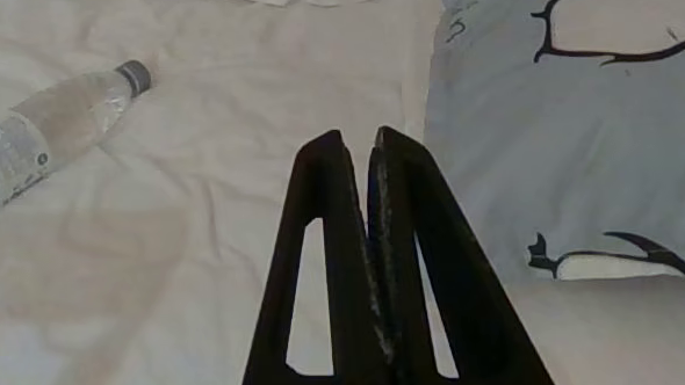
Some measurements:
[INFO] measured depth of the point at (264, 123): 68.1 cm
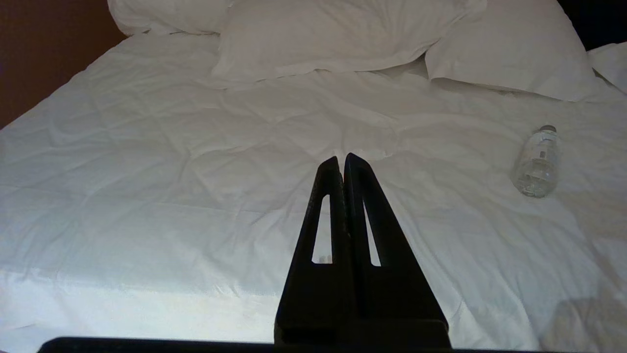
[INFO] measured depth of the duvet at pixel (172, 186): 61.6 cm
